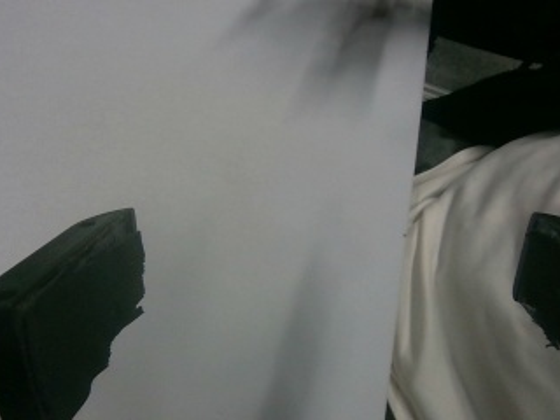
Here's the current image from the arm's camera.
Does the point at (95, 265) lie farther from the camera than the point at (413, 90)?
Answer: No
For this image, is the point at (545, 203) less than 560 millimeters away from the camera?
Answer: Yes
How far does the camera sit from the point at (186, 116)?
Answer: ~260 millimeters
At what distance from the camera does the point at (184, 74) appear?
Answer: ~282 millimeters
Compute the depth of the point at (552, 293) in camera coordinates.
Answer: ~77 millimeters
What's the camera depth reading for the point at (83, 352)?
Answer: ~68 millimeters
